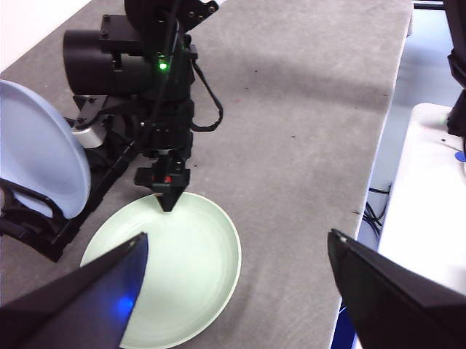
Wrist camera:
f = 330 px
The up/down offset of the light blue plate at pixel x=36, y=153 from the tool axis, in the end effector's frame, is 5.9 centimeters down.
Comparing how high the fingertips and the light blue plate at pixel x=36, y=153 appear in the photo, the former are lower.
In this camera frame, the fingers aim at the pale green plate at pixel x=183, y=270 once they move down.
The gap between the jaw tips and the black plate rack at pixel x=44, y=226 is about 42.9 centimeters.
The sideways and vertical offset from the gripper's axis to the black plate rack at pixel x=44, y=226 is 26.8 centimeters to the left and 15.5 centimeters down.
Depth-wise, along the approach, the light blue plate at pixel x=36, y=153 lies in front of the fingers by 32.9 centimeters.
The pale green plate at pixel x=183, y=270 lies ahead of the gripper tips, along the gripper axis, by 24.6 centimeters.
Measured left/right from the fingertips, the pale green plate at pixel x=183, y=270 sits 7.1 centimeters to the left.
